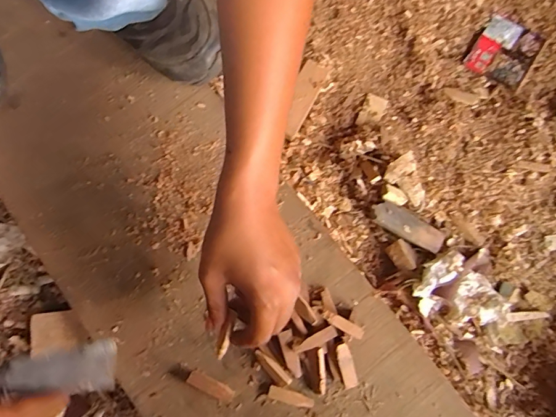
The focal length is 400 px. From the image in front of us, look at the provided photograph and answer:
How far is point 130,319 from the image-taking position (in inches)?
17.02

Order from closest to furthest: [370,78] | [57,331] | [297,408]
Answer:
1. [297,408]
2. [57,331]
3. [370,78]

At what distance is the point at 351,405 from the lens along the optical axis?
413 mm

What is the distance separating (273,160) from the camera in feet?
1.07

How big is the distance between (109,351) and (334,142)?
34.5 cm

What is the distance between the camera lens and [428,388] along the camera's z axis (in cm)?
41.2

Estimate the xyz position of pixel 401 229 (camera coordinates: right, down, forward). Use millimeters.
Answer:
(145, 25, 466)

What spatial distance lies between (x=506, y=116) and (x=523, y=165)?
6.7 cm

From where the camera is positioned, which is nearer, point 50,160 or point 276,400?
point 276,400

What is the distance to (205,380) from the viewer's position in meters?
0.41

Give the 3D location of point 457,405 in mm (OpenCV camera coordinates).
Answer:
(185, 203, 410)

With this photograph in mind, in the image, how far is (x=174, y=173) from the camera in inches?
18.39

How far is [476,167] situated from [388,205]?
136 mm

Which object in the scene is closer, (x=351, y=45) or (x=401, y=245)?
(x=401, y=245)

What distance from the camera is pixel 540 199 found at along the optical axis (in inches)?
19.95

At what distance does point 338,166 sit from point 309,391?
26.2cm

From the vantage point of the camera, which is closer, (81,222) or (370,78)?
(81,222)

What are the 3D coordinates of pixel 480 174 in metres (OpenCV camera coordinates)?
(0.257, -0.043, 0.506)

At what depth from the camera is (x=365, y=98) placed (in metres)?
0.53

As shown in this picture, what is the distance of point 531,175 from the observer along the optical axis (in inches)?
20.04

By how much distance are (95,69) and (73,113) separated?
6.4 cm

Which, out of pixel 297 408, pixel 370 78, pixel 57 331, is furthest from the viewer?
pixel 370 78

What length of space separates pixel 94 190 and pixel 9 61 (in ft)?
0.69
